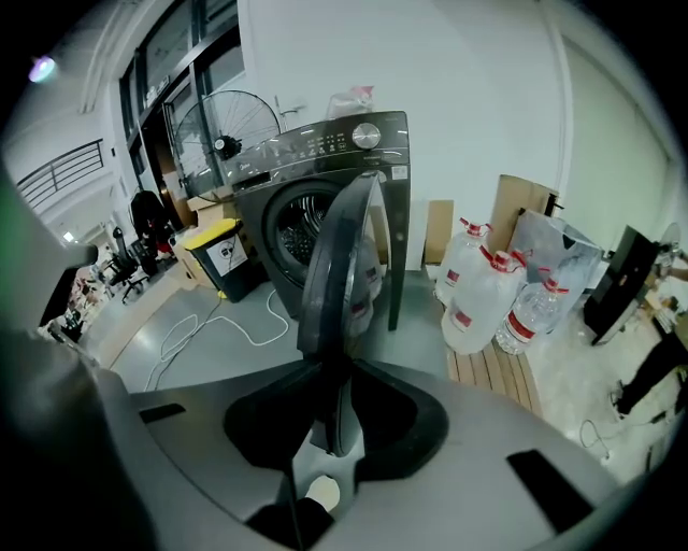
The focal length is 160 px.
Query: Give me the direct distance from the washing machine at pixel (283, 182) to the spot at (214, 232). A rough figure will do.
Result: ~30 in.
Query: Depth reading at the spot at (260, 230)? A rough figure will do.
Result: ~23 in.
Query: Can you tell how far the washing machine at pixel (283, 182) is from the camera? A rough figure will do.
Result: ~17 in.
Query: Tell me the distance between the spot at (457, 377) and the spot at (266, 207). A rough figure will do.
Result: ~43 in.
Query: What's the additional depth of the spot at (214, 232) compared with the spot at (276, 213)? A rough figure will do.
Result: ~14 in.
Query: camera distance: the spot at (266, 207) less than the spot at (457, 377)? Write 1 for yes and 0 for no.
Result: 1
